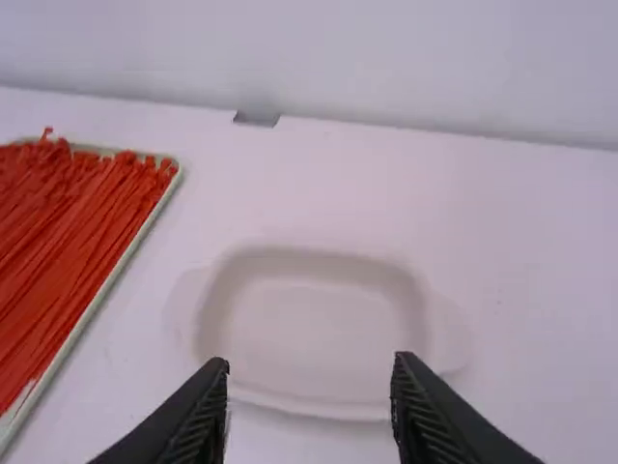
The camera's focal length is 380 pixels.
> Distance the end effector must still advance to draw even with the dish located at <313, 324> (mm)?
Around 198 mm forward.
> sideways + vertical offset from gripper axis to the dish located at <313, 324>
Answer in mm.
You'd move 1 mm right and 144 mm down.
